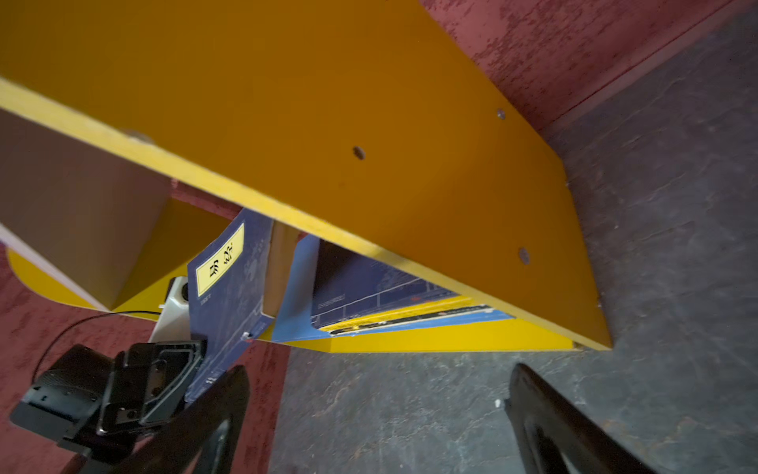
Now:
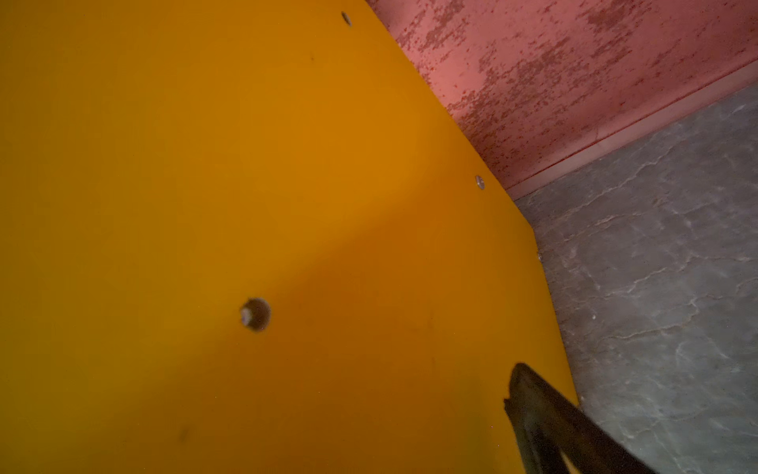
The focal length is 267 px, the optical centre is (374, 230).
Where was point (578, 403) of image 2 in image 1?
[598, 297]
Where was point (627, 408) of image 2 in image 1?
[641, 294]
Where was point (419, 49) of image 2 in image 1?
[445, 8]
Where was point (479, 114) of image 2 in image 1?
[504, 59]
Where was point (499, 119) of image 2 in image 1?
[524, 60]
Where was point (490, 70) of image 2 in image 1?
[511, 15]
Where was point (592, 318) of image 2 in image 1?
[615, 227]
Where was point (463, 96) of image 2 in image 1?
[488, 44]
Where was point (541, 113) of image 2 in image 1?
[566, 49]
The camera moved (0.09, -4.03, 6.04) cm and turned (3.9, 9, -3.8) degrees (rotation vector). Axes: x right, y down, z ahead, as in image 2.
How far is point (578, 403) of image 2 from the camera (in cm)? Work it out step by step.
Same point in image 1: (598, 297)
Lens distortion: small, but non-square pixels can throw off triangulation
Depth: about 21.0 cm
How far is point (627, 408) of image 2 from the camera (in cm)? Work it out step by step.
Same point in image 1: (641, 294)
Lens distortion: small, but non-square pixels can throw off triangulation
Depth: about 19.3 cm
